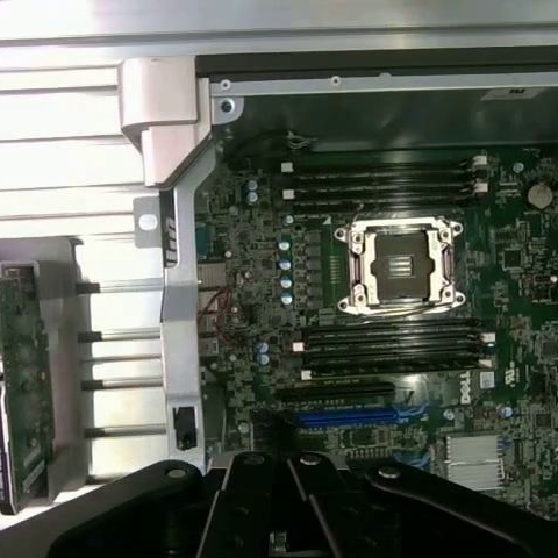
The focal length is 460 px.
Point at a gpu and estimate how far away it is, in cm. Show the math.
Location: (24, 384)
Edge pixels: (11, 265), (27, 504)
Span in pixels = √((27 − 11)² + (504 − 265)²) = 240 px
Physical span ≈ 16.8 cm
Distance from the camera = focal length × physical span ÷ span in pixels = 460 × 16.8 ÷ 240 = 32.2 cm
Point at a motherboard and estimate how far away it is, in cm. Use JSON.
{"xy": [265, 251], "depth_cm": 35.5}
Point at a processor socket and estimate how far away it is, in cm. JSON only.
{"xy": [399, 265], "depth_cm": 35.7}
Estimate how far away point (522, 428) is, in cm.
36.6
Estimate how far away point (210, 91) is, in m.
0.206
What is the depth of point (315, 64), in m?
0.205
